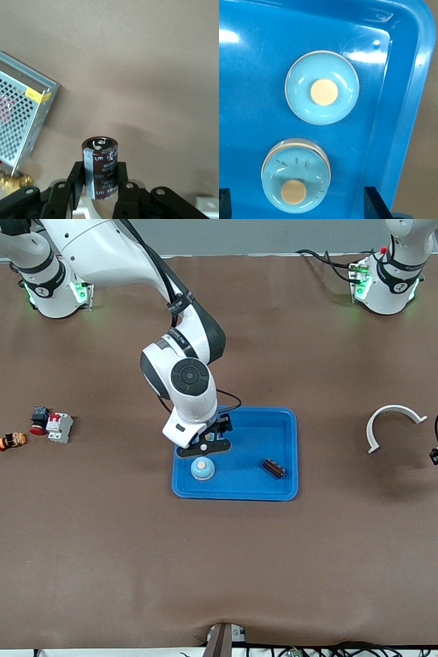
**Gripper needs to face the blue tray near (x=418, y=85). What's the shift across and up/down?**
Right by 3.7 inches, up by 3.0 inches

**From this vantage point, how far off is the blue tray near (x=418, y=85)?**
6.9 inches

